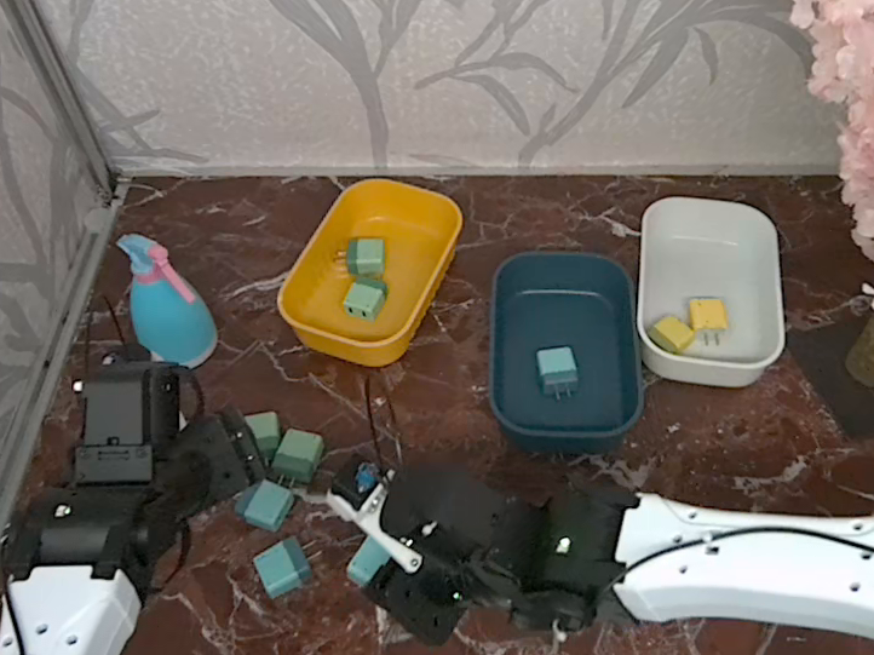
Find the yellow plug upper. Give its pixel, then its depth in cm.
(709, 317), 105.1 cm
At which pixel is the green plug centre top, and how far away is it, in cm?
(363, 299), 106.4 cm
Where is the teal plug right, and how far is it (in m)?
(557, 369), 0.999 m
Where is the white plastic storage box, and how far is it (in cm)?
(689, 251), 109.5 cm
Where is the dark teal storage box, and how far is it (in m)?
(565, 342), 1.020 m
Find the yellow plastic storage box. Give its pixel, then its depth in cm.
(358, 289), 108.0 cm
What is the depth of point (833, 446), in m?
0.973
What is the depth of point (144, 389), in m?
0.604
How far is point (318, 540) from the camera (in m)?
0.902
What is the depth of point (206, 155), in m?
1.253
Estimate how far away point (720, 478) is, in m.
0.951
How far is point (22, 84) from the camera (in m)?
1.081
